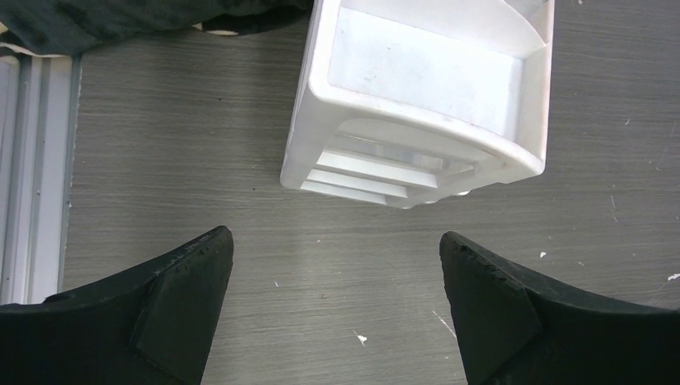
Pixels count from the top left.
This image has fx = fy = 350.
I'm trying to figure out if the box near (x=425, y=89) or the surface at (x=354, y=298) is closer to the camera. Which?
the box near (x=425, y=89)

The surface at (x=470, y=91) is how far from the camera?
roughly 25.0 centimetres

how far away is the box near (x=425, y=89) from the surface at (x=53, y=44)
roughly 39.4 centimetres

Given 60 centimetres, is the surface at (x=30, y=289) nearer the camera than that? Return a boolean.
true

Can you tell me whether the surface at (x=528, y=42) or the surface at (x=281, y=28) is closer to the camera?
the surface at (x=528, y=42)

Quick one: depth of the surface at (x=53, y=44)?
roughly 36.5 centimetres

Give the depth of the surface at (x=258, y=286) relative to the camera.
roughly 39.6 centimetres

